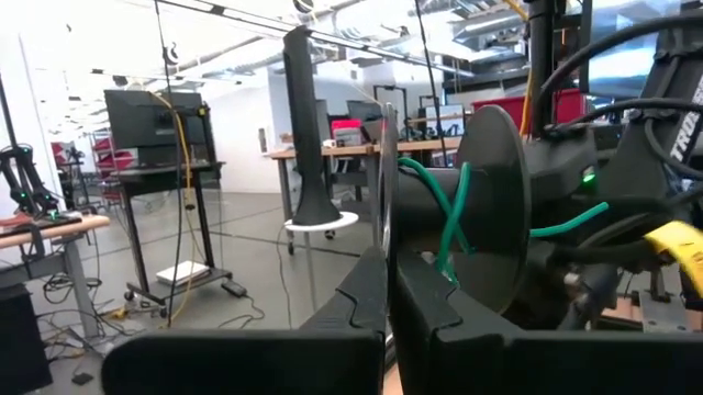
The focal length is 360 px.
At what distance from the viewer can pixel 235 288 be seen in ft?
8.53

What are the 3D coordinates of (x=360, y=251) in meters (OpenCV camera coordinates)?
(0.059, 0.471, 3.301)

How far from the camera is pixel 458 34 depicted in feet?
16.18

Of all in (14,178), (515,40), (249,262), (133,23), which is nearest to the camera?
(14,178)

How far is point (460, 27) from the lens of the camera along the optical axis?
487.0 cm

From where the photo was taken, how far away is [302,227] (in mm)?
1776

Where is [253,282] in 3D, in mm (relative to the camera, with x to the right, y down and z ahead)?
(-792, 639, 2780)

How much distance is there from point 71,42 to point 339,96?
3.42m

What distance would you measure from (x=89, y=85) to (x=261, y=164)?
7.929 ft

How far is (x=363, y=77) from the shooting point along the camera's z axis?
17.834 feet

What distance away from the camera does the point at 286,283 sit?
2.72 metres

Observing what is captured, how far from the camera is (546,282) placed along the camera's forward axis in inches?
7.19

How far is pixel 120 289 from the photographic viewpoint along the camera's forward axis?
9.067ft

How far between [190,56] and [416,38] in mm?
3411

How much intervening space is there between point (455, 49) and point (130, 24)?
172.42 inches

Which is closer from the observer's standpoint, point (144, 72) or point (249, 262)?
point (249, 262)

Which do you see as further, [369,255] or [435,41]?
[435,41]
